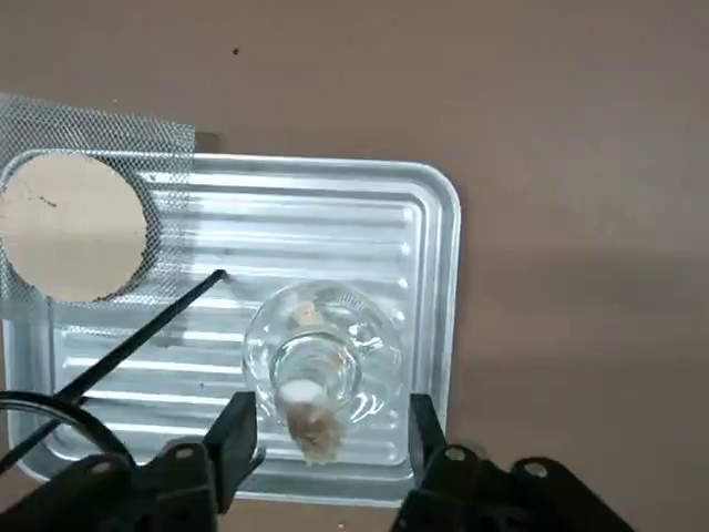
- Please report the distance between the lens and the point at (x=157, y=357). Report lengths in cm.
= 25.7
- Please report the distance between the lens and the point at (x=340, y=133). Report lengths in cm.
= 24.1
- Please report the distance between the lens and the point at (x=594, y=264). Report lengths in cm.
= 24.4
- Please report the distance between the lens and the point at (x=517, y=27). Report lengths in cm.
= 23.0
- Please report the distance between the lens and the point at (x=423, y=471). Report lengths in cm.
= 10.5
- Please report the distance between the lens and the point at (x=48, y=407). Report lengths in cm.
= 13.0
